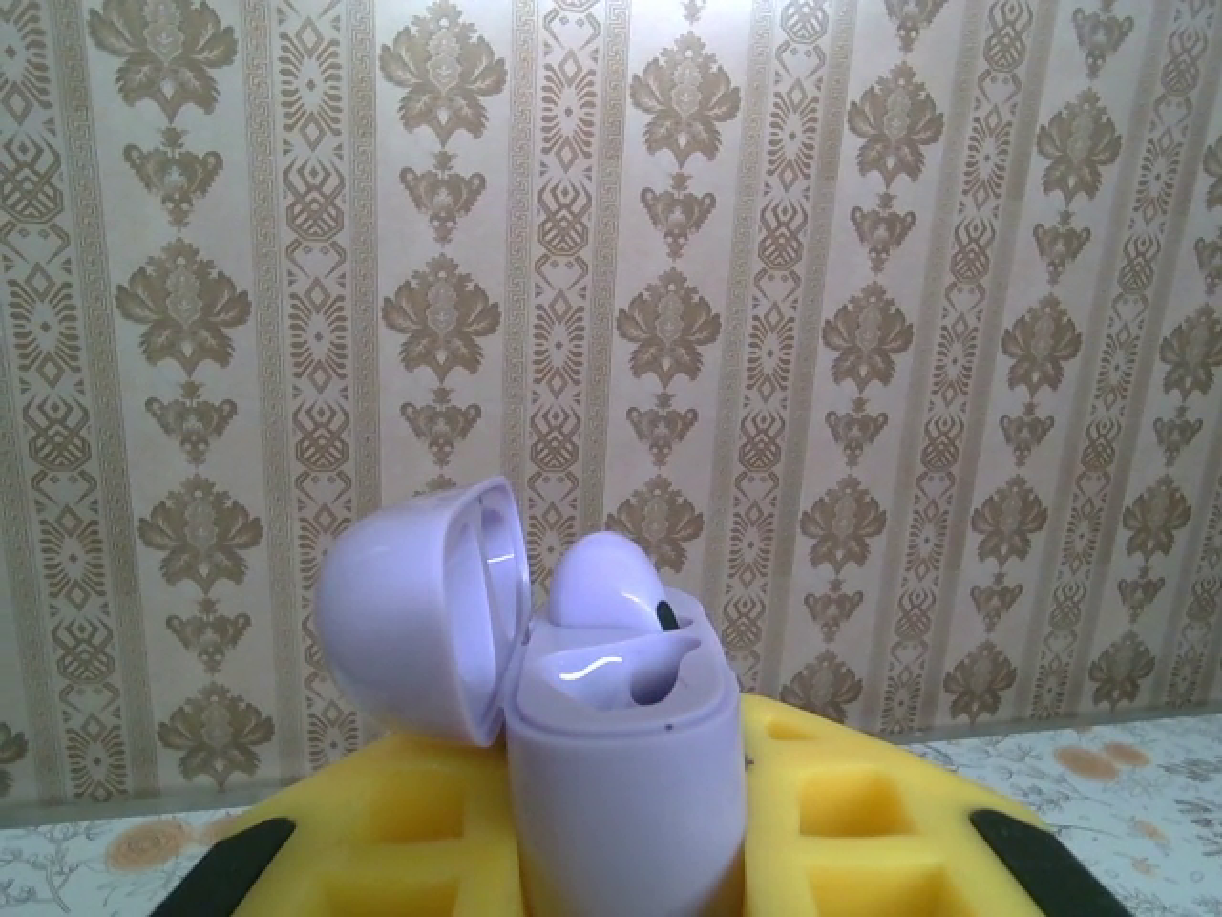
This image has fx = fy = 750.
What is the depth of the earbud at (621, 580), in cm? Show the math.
Actual span ≈ 1.2 cm
Edge pixels: (554, 577), (661, 583)
Span in the image = √((661 - 554)² + (583 - 577)²) = 107 px
Depth = focal length · actual span / span in the image = 750 · 1.2 / 107 = 8.4 cm
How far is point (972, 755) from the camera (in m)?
0.539
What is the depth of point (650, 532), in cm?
50.8
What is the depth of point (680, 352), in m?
0.483
